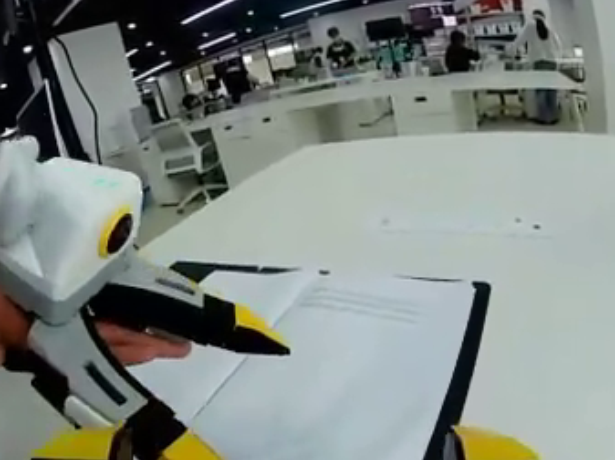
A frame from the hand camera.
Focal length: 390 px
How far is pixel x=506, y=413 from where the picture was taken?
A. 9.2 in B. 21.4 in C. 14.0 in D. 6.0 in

A. 9.2 in

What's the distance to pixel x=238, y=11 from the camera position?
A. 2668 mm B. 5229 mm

B. 5229 mm

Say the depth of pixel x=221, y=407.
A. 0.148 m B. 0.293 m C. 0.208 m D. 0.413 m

B. 0.293 m

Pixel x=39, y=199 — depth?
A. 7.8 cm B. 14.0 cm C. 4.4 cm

B. 14.0 cm

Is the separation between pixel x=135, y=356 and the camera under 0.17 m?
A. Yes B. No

B. No

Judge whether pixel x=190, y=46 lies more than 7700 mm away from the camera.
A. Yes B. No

B. No

